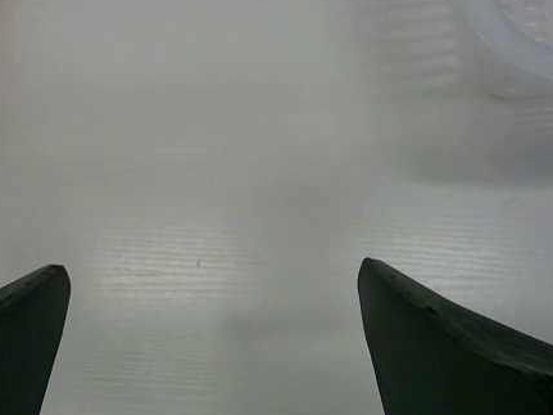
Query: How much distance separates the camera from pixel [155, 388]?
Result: 0.265 metres
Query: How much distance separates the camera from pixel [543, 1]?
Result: 0.288 metres
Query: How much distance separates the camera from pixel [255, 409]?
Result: 0.259 metres
